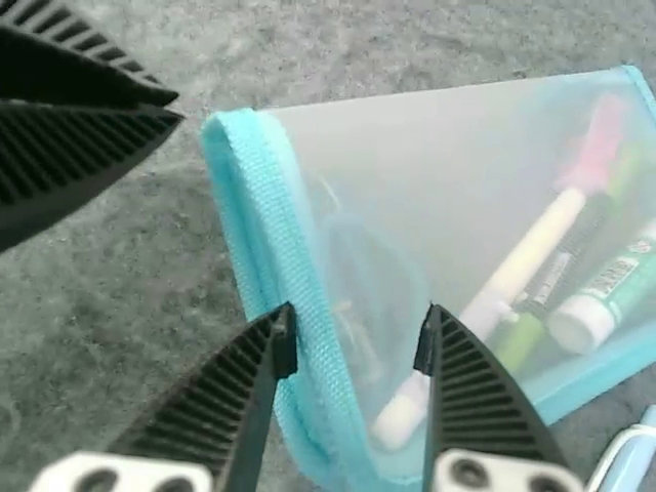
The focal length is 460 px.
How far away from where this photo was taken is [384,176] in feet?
0.61

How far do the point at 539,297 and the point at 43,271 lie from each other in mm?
191

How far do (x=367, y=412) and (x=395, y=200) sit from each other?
81 millimetres

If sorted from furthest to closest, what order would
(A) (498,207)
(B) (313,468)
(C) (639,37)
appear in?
(C) (639,37)
(A) (498,207)
(B) (313,468)

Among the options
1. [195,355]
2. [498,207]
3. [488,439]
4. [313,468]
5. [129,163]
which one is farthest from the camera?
[498,207]

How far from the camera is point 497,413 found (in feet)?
0.29

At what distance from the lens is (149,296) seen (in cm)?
17.1

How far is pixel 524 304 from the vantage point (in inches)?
7.35

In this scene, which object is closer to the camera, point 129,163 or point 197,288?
point 129,163

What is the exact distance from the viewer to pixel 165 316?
16.9 centimetres

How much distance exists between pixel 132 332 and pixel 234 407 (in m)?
0.09

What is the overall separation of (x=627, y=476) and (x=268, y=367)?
15.4 cm

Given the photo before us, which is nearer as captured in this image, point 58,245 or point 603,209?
point 58,245

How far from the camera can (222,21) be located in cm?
22.2

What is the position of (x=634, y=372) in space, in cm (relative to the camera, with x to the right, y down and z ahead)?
(12.3, 5.2, 19.2)

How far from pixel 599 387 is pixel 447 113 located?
13.0 cm

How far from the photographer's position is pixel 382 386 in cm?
16.1

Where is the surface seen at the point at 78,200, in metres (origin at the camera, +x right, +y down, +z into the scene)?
(-0.059, -0.011, 0.106)

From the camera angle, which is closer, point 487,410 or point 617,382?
point 487,410

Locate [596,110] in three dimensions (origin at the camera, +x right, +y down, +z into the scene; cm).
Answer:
(12.7, -6.7, 22.8)

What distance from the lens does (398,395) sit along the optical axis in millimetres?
161

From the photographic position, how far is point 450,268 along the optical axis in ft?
0.60

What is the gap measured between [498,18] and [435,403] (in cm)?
24.3
